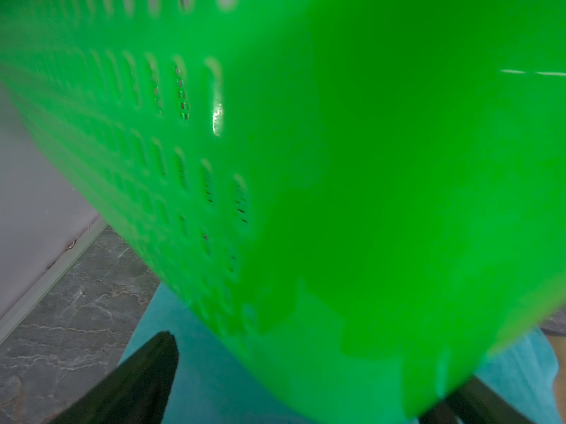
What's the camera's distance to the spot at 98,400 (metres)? 0.061 metres
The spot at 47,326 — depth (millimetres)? 179 millimetres
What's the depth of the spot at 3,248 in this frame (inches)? 7.9 inches
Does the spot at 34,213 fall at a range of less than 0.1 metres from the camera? No
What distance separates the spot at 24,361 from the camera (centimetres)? 16.4 centimetres
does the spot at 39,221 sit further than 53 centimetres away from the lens No
